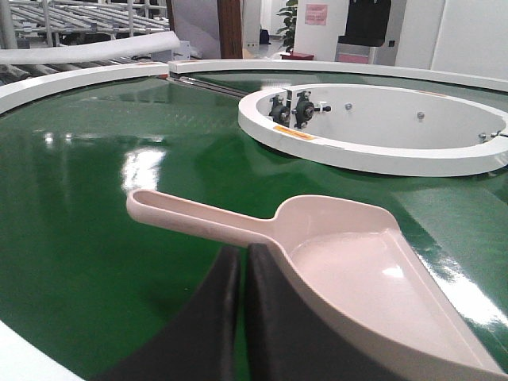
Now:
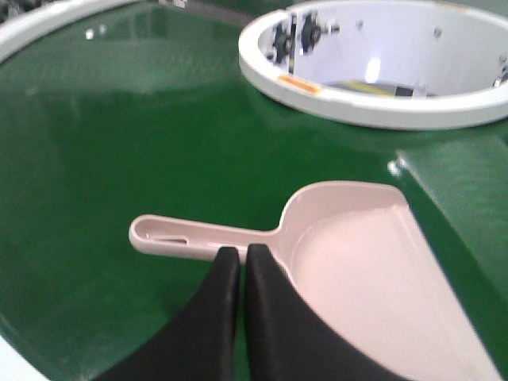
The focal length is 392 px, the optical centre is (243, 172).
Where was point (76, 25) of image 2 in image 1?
[88, 88]
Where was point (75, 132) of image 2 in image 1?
[76, 161]
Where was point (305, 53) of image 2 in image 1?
[299, 127]
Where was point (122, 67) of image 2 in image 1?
[128, 119]
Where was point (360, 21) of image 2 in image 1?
[350, 104]
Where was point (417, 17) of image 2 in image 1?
[401, 101]
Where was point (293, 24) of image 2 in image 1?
[288, 100]
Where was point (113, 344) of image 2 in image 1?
[92, 332]
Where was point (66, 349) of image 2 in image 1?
[40, 333]
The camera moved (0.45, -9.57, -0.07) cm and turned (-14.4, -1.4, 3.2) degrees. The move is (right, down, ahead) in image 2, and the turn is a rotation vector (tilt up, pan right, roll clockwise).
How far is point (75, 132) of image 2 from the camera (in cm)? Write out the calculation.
In image 1: (76, 161)
Lens distortion: small
With the camera's turn undone = (76, 161) rotated by (14.4, 1.4, -3.2) degrees = (78, 70)
Shift in y = 70 - 132 = -62 px
Pixels from centre = 70 - 172 = -102 px
Depth = (focal length * move down - pixels from centre * move ahead) / shift = (392 * (-9.57) - (-102) * (-0.07)) / (-62) = (-3751.44 - 7.14) / (-62) = -3758.58 / (-62) = 60.6 cm
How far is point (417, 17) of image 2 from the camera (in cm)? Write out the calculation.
In image 1: (401, 101)
Lens distortion: small
With the camera's turn undone = (401, 101) rotated by (14.4, 1.4, -3.2) degrees = (419, -20)
Shift in y = -20 - 17 = -37 px
Pixels from centre = -20 - 172 = -192 px
Depth = (focal length * move down - pixels from centre * move ahead) / shift = (392 * (-9.57) - (-192) * (-0.07)) / (-37) = (-3751.44 - 13.44) / (-37) = -3764.88 / (-37) = 101.8 cm
